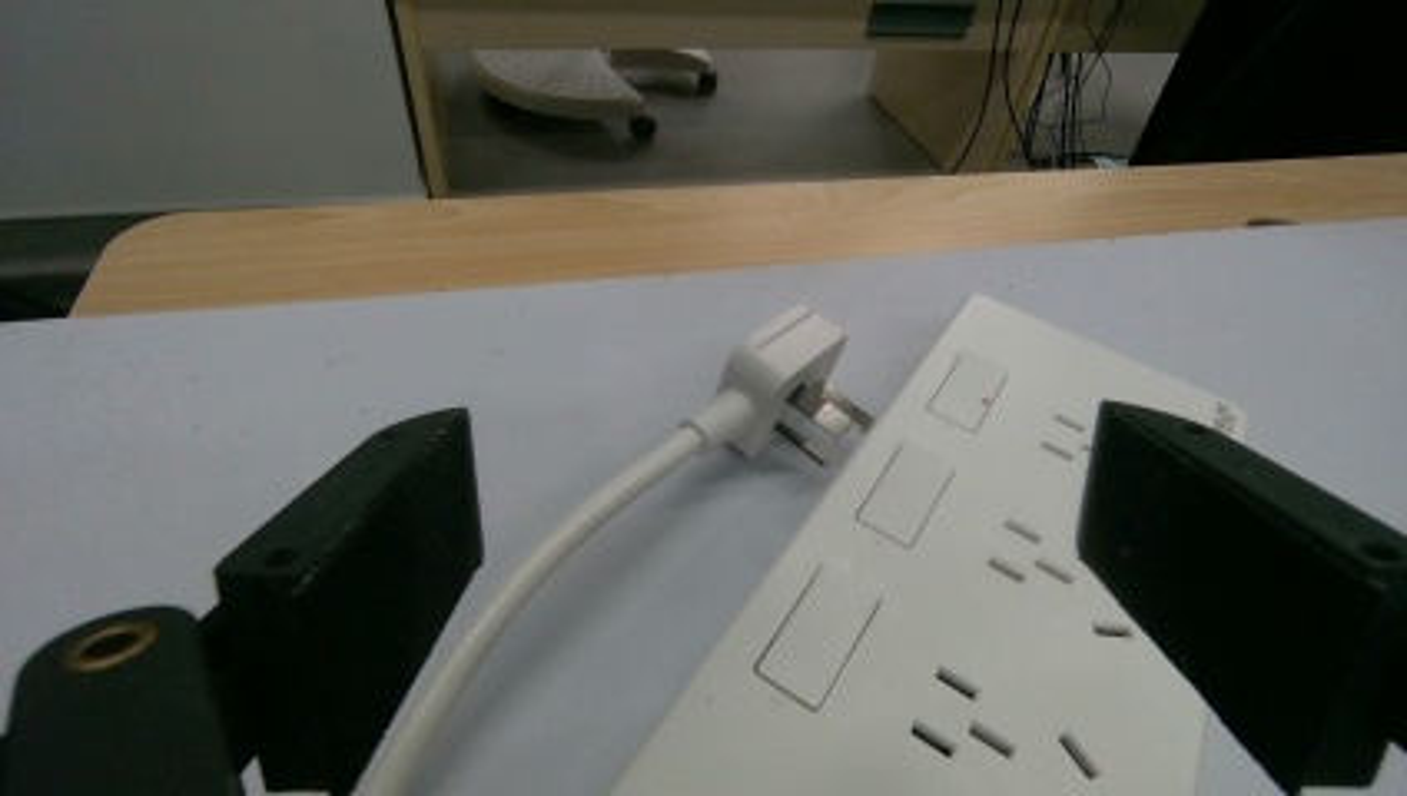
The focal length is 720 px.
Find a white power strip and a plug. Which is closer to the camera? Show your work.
White power strip: pixel (934, 664), depth ~ 13.9 cm
Plug: pixel (784, 359), depth ~ 18.5 cm
Compare the depths: 13.9 < 18.5
Answer: white power strip
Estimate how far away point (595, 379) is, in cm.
22.2
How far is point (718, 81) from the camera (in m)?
2.021
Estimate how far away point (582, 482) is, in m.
0.194
